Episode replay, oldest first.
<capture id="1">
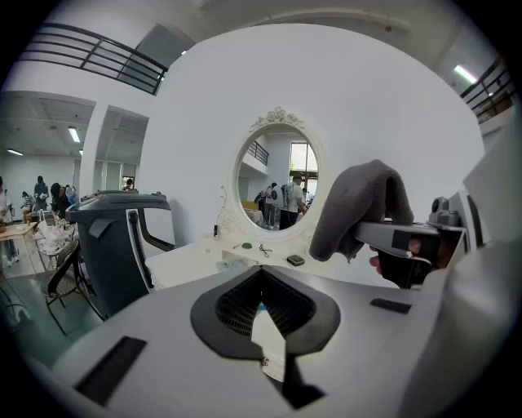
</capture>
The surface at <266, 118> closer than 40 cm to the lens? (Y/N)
N
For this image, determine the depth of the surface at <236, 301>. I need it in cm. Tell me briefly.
Roughly 7.0 cm from the viewpoint.
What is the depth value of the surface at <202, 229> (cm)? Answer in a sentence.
That's 86.2 cm.
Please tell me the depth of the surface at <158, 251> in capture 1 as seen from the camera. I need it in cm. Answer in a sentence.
It's 66.9 cm away.
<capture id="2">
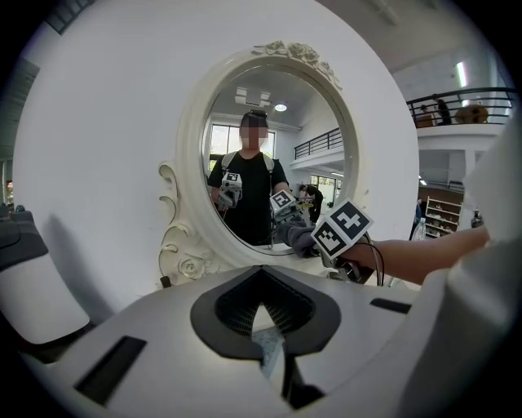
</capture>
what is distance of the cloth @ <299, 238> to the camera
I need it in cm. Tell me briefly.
Roughly 29.4 cm.
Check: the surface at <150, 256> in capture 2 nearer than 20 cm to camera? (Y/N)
N
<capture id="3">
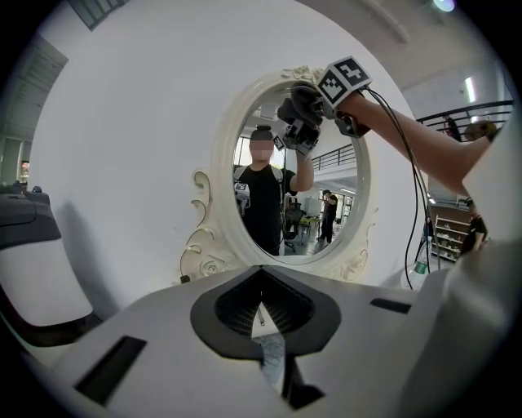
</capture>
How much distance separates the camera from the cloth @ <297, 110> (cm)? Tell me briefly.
Estimated at 28.4 cm.
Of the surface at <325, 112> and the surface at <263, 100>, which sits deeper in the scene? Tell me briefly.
Probably the surface at <263, 100>.
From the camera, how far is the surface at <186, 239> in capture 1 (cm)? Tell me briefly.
Approximately 96.8 cm.
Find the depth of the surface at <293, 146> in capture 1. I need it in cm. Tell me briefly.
Maybe 60.3 cm.
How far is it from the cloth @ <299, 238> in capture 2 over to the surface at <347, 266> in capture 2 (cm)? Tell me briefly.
Around 12.6 cm.
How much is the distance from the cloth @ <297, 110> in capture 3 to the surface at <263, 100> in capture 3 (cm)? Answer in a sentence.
That's roughly 10.0 cm.
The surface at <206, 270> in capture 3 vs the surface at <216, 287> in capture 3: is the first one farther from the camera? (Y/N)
Y
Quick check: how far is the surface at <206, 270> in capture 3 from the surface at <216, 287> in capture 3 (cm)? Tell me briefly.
Somewhere around 24.3 cm.
